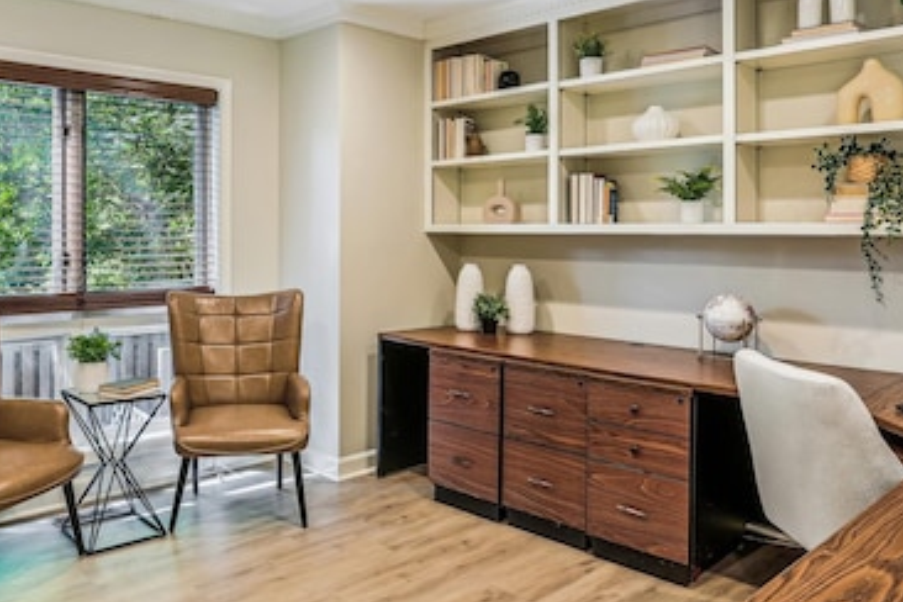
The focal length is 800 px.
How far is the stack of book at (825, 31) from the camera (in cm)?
299.2
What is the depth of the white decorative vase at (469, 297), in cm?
427.0
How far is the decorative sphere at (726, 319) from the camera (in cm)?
332.4
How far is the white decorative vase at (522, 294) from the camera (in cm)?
410.9
